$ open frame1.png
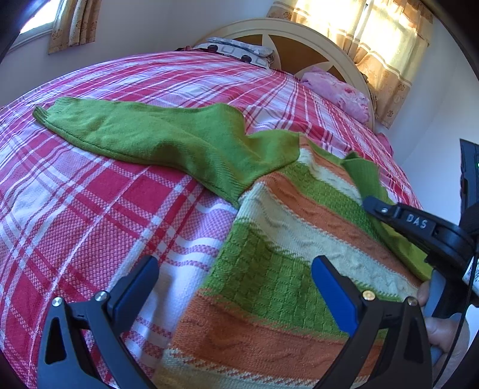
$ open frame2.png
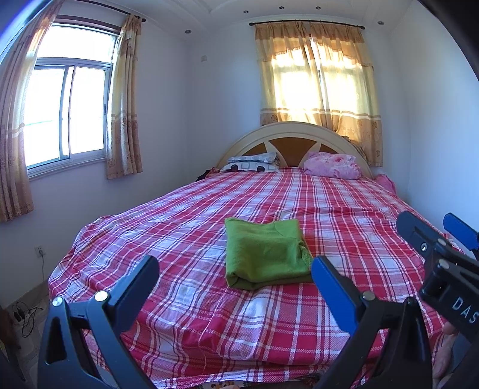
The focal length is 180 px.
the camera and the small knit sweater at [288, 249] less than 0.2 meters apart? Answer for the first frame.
yes
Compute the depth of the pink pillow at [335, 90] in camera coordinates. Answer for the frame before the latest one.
0.855 meters
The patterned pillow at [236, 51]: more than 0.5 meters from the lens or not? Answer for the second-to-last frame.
yes
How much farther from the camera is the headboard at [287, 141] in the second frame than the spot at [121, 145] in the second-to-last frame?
1.626 meters
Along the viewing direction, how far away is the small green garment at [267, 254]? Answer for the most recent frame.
0.357 meters
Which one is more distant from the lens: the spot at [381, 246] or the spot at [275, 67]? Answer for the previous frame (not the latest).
the spot at [275, 67]
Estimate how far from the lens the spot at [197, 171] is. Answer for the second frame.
2.261 meters
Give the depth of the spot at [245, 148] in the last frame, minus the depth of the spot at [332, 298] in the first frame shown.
1.875 meters
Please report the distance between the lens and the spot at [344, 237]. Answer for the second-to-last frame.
0.138 meters
